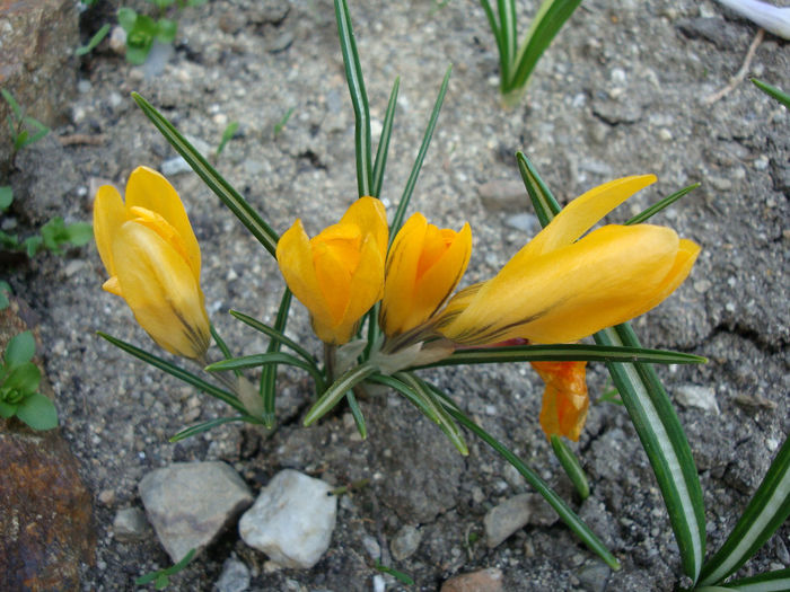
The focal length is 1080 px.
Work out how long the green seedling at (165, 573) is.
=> About 10 mm.
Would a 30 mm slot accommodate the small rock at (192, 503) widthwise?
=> Yes.
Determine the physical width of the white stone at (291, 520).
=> About 15 mm.
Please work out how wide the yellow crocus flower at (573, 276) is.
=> About 16 mm.
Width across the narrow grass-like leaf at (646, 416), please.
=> About 6 mm.
